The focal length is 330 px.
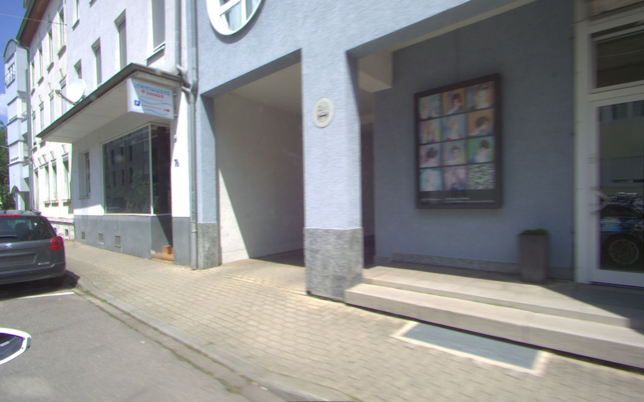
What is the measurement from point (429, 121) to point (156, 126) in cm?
731

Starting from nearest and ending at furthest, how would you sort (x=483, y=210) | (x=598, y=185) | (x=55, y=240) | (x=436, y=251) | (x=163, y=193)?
(x=598, y=185)
(x=483, y=210)
(x=436, y=251)
(x=55, y=240)
(x=163, y=193)

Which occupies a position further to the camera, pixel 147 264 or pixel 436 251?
pixel 147 264

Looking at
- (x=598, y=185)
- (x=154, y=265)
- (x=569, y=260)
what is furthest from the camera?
(x=154, y=265)

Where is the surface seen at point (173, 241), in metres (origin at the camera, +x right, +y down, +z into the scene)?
(-4.06, 0.89, 8.97)

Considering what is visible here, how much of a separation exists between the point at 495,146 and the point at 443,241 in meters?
1.61

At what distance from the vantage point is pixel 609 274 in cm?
395

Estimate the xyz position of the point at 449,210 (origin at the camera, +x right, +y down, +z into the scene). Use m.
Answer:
(2.06, 0.06, 5.32)

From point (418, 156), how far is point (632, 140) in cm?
911

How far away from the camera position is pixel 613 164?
10.3m

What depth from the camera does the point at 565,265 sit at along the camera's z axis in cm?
434

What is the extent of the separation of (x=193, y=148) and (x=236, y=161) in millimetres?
1138

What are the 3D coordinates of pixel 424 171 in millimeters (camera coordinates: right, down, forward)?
(1702, -567, 5465)

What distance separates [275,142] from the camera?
913 centimetres

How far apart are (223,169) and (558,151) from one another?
6413 millimetres

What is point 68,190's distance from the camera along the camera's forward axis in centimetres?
1525

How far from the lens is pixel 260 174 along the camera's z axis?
8.71m

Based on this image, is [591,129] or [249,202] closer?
[591,129]

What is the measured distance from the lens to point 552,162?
4.42 m

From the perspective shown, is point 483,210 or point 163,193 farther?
point 163,193

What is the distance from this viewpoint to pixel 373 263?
741cm

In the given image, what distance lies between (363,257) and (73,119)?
34.4 feet

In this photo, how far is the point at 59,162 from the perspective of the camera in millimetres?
15914
